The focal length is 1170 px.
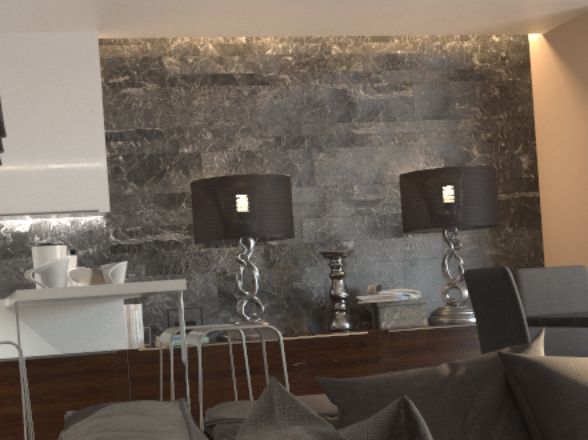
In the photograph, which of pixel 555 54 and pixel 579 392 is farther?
pixel 555 54

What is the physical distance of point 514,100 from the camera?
25.7 ft

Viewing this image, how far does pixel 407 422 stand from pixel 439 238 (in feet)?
21.6

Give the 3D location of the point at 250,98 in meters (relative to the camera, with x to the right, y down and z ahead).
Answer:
(-0.27, -0.75, 7.35)

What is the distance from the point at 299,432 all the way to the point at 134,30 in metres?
5.97

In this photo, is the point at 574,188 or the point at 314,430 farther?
the point at 574,188

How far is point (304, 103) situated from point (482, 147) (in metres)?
1.23

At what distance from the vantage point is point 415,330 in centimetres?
676

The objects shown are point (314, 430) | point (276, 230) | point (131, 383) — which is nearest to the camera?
point (314, 430)

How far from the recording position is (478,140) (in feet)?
25.4

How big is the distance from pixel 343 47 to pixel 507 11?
109cm

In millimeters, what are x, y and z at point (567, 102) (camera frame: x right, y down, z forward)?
(1710, -733, 7418)

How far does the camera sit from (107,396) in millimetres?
6270

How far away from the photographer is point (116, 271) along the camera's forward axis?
4947 mm

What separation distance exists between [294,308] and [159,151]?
4.19 feet

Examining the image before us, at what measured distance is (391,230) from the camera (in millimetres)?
7521

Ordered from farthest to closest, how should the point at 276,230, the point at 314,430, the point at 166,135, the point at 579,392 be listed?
the point at 166,135 → the point at 276,230 → the point at 579,392 → the point at 314,430

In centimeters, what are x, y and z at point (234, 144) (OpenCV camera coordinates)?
(-37, -46, 730)

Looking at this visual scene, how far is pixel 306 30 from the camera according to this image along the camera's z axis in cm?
711

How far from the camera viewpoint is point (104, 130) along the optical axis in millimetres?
7096

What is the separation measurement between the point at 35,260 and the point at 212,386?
119 centimetres

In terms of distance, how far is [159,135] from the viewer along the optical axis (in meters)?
7.18

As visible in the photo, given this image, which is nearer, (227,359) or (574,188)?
(227,359)
